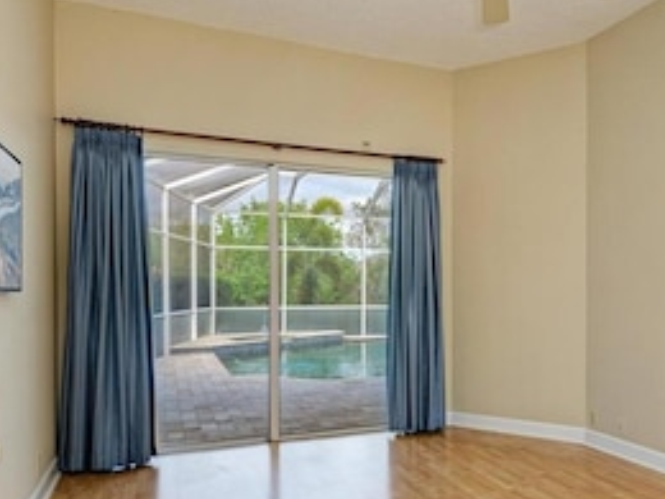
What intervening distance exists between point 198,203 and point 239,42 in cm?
130

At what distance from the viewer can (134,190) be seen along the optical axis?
5.21 metres

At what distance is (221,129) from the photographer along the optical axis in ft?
18.0

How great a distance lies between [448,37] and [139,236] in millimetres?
2717

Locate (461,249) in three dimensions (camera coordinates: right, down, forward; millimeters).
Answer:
(1197, 3, 5884)

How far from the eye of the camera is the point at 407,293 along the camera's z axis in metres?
5.66

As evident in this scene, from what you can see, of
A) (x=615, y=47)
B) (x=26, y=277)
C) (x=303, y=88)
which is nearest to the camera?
(x=26, y=277)

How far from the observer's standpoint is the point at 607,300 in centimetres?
475

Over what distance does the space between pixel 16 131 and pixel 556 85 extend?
3.73m

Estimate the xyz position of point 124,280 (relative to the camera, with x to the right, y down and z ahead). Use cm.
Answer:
(-135, 23, 513)

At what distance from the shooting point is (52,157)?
5.12 meters

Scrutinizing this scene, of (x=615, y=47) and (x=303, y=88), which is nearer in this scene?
(x=615, y=47)

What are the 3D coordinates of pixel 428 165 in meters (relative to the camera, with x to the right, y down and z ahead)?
(0.88, -0.73, 5.78)

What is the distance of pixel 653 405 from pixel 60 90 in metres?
4.68

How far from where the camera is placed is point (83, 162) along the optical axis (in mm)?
5107

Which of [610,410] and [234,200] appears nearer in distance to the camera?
[610,410]

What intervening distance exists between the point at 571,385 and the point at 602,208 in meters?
1.46

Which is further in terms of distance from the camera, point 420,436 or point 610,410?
point 420,436

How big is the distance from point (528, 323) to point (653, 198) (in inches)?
62.6

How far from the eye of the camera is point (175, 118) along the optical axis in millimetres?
5407

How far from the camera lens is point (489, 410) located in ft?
18.4

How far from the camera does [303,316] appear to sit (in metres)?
5.75

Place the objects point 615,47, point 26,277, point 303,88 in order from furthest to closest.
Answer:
1. point 303,88
2. point 615,47
3. point 26,277
